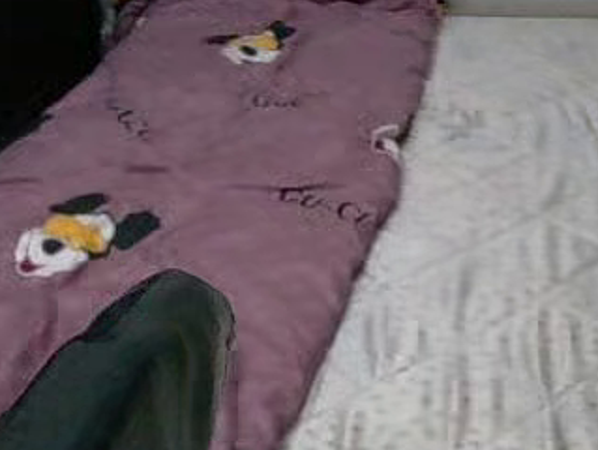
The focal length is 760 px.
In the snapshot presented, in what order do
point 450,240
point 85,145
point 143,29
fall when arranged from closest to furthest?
point 450,240, point 85,145, point 143,29

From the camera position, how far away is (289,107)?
0.927m

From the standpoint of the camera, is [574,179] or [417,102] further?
[417,102]

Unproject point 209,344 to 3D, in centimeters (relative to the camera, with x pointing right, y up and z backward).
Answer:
(-1.1, -1.5, -9.4)

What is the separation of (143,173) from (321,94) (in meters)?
0.246

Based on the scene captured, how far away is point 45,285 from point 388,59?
21.47 inches

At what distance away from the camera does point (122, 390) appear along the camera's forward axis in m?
0.072

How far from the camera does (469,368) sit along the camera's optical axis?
0.573m

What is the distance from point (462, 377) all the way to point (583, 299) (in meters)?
0.145

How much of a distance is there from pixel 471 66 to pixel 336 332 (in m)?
0.577

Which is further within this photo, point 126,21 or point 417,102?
point 126,21

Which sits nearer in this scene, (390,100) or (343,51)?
(390,100)

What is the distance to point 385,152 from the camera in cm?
82.6

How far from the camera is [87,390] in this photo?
0.233 ft

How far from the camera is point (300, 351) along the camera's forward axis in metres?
0.583

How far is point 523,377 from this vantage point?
559 millimetres

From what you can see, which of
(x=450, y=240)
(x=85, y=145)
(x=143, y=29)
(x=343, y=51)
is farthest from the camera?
(x=143, y=29)

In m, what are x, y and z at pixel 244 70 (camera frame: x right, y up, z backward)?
(-0.065, 0.197, -1.019)

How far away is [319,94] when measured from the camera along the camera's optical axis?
948 millimetres

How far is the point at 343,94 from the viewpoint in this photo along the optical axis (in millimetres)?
943

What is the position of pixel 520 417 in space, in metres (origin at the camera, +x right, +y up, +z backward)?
(0.160, -0.140, -0.527)

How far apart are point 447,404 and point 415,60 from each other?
0.601 meters

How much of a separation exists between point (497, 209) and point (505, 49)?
0.438m
